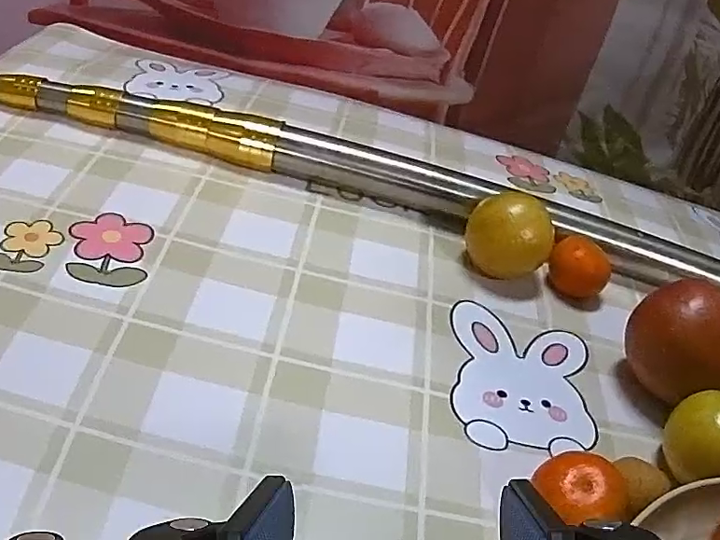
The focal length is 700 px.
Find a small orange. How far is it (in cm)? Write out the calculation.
Pixel: (580, 267)
Edges: (548, 267), (611, 267)
Size in the image = 611 − 548 = 63 px
True size ≈ 3.6 cm
Depth = focal length × true size ÷ size in the image = 700 × 3.6 ÷ 63 = 40.0 cm
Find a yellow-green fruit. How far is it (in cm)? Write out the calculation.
Pixel: (507, 233)
Edges: (465, 249), (551, 221)
Size in the image = √((551 − 465)² + (249 − 221)²) = 90 px
True size ≈ 4.8 cm
Depth = focal length × true size ÷ size in the image = 700 × 4.8 ÷ 90 = 37.3 cm
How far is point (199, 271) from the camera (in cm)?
32.0
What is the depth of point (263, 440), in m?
0.260
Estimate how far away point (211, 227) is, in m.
0.347
